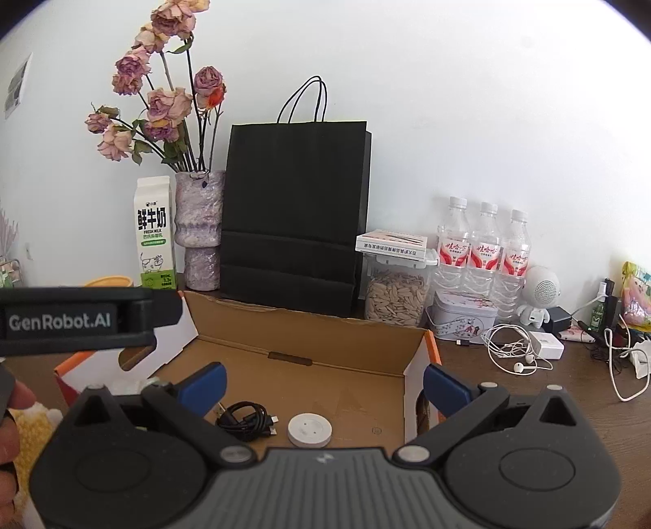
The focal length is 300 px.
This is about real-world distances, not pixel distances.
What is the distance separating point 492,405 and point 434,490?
1.56 inches

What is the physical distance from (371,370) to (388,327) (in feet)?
0.206

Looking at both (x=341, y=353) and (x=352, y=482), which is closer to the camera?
(x=352, y=482)

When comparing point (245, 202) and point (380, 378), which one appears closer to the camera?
point (380, 378)

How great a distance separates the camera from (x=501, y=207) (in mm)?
491

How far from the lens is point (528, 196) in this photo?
47.1cm

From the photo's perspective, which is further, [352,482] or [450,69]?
[450,69]

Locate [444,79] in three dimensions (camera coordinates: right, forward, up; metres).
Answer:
(0.225, 0.439, 0.410)

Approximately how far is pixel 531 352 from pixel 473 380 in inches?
5.69

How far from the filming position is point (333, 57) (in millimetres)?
470

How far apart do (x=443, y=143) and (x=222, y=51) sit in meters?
0.538

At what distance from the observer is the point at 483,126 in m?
0.453

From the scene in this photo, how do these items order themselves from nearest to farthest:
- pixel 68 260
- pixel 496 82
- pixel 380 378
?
1. pixel 380 378
2. pixel 496 82
3. pixel 68 260

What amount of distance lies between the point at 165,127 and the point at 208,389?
48.3 cm

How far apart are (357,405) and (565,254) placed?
0.536m

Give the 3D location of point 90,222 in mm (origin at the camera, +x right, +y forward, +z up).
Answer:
(-772, 752, 234)

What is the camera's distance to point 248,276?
54.3 cm

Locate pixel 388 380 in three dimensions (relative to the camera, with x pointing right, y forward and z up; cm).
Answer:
(7.5, 35.1, -10.5)

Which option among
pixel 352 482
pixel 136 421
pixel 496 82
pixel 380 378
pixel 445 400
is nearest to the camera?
pixel 352 482

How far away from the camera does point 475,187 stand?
0.495 meters

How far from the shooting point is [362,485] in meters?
0.047

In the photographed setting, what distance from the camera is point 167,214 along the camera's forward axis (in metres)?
0.504

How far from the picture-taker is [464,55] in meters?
0.408
